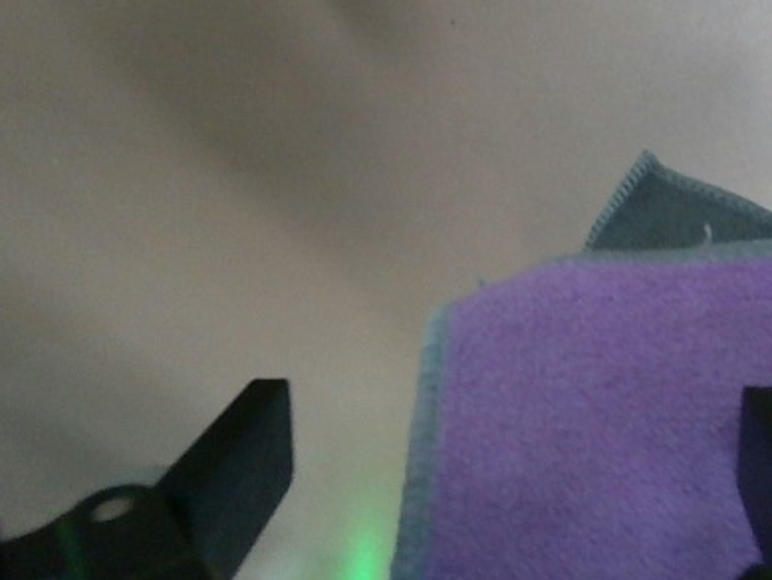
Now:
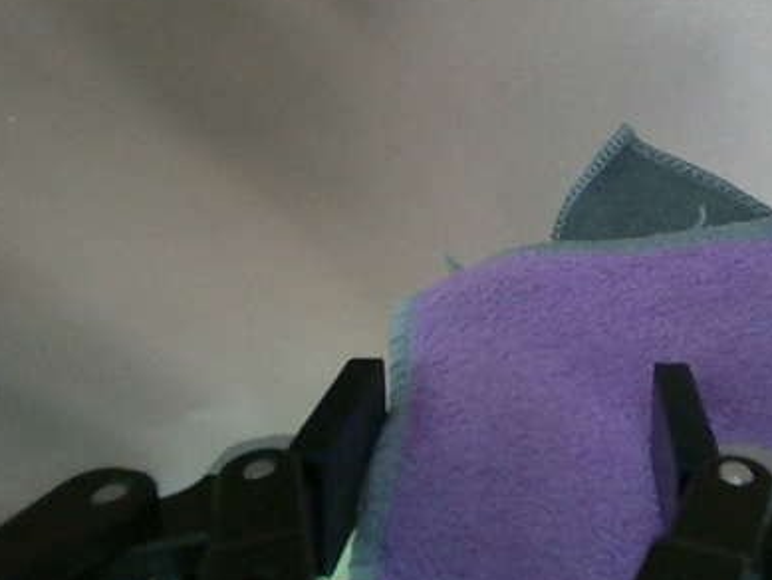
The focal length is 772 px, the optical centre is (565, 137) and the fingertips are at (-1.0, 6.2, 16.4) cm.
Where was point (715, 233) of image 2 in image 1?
[762, 246]
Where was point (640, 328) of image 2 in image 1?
[687, 340]
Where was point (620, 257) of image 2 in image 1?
[662, 267]
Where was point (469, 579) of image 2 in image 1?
out of view
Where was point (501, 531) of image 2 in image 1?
[541, 567]
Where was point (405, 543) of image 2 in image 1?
out of view
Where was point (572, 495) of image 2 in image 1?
[617, 521]
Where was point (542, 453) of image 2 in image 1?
[583, 477]
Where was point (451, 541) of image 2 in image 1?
out of view
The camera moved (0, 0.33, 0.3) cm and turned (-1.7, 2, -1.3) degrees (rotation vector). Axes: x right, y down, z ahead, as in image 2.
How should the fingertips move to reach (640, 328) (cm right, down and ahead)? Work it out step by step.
In image 1: (687, 340)
Lens distortion: too large to triangulate
Depth ~ 19.5 cm
Right of the camera = (x - centre x) * depth / focal length = (640 - 565) * 19.5 / 772 = 1.9 cm
Down from the camera = (y - centre y) * depth / focal length = (328 - 137) * 19.5 / 772 = 4.8 cm
From the fingertips = (right, down, depth) - fingertips = (1.9, 4.8, 19.5) - (-1.0, 6.2, 16.4) = (2.9, -1.4, 3.1) cm
Is that point where the fingertips would close? no
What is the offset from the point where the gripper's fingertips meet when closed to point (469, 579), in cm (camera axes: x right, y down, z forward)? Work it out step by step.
In image 1: out of view, so can't triangulate
Depth ~ 15.5 cm
Right of the camera = (x - centre x) * depth / focal length = (469 - 565) * 15.5 / 772 = -1.9 cm
Down from the camera = (y - centre y) * depth / focal length = (579 - 137) * 15.5 / 772 = 8.9 cm
From the fingertips = (right, down, depth) - fingertips = (-1.9, 8.9, 15.5) - (-1.0, 6.2, 16.4) = (-0.9, 2.7, -0.9) cm
Is that point where the fingertips would close? no
